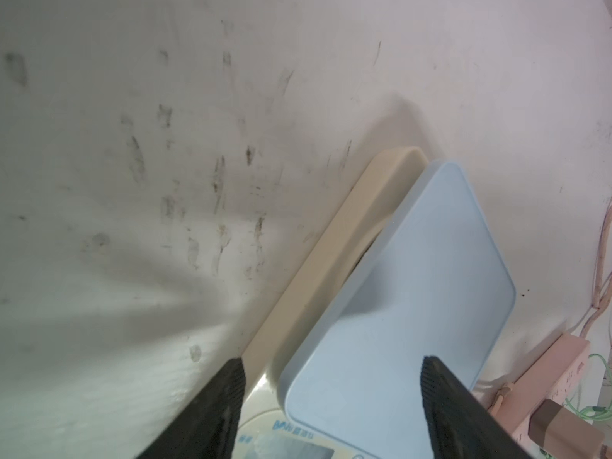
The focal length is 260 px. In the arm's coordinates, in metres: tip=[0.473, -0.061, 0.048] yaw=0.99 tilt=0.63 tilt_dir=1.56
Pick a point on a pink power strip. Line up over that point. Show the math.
Pink power strip: pixel (551, 377)
Spot straight below the gripper: (326, 361)
Offset right in the image ≈ 0.306 m
Offset up in the image ≈ -0.144 m
Image right, in the arm's axes = (cos(yaw), sin(yaw)) = (cos(0.99), sin(0.99)) = (0.549, 0.836)
Image up, in the arm's axes = (-sin(yaw), cos(yaw)) = (-0.836, 0.549)
Move = offset right * image right + offset up * image up = 0.306 * (0.549, 0.836) + (-0.144) * (-0.836, 0.549) = (0.288, 0.177) m
Target = tip + move = (0.473, -0.061) + (0.288, 0.177) = (0.761, 0.116) m
Length of the move = sqrt(0.288^2 + 0.177^2) = 0.338 m
Lined up to begin with (within 0.02 m)? 0.338 >= 0.02, so no
